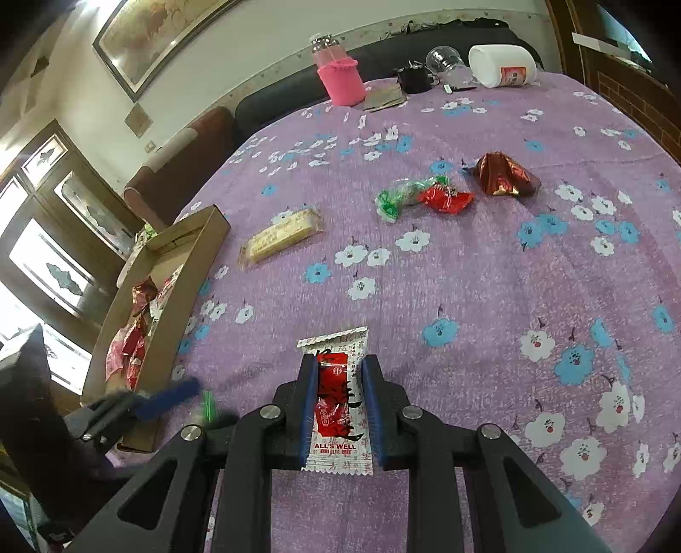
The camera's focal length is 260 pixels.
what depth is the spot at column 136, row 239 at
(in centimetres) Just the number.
223.3
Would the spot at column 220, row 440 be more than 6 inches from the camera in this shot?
No.
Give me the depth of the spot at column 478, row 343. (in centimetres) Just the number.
12.4
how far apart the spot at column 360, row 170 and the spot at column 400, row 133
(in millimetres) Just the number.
74
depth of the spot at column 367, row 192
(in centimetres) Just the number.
24.4
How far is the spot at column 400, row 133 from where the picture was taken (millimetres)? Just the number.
277
